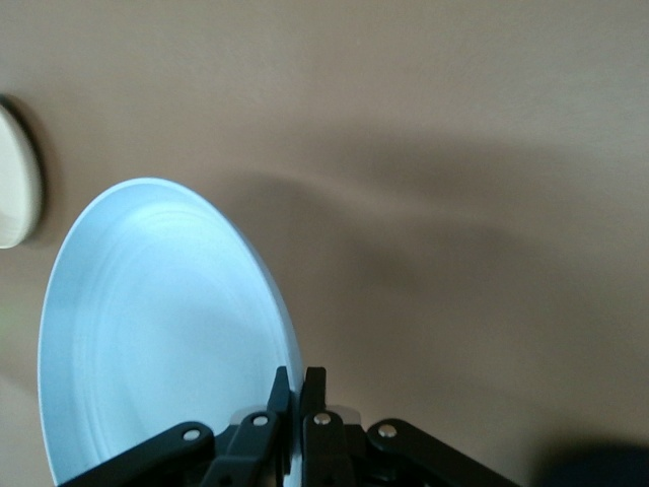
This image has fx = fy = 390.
(1) camera to the blue plate at [163, 326] distance pls
A rough figure will do. Answer in a sentence.
Solution: Its depth is about 9 inches.
(2) depth check: the surface at [529, 434] vs the beige plate at [15, 184], which is farther
Answer in a sentence.
Solution: I'd go with the beige plate at [15, 184].
(3) What's the as-the-crow-flies distance from the beige plate at [15, 184] to the blue plate at [163, 326]? A rough figure will do. Answer in a sentence.
Solution: It's about 15 inches.
(4) What's the camera's distance to the surface at [171, 51]? A rough figure will do. Answer in a sentence.
Solution: Its depth is about 14 inches.
